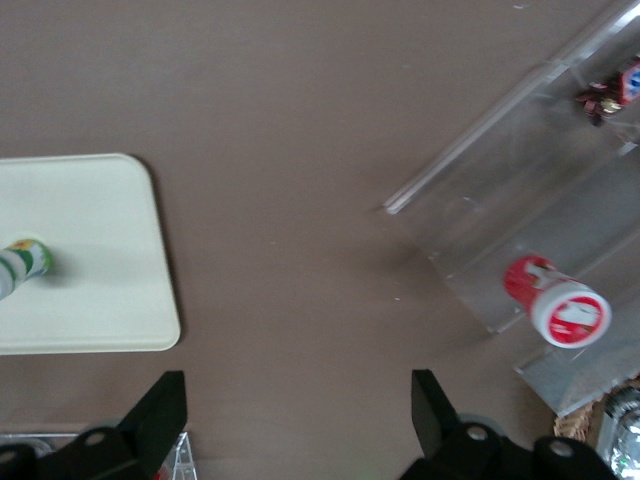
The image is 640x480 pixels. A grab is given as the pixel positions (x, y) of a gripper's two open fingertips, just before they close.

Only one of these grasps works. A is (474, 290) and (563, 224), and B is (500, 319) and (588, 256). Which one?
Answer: B

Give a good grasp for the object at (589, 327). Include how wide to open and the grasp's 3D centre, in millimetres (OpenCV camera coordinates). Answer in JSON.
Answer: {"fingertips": [[518, 327], [591, 273]], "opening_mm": 76, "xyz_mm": [202, 53, 337]}

